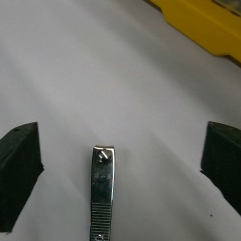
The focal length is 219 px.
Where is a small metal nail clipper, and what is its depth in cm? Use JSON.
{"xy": [102, 190], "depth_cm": 10.7}
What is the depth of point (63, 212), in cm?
10.9
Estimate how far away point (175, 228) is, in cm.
10.6
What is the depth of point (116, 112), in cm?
13.7
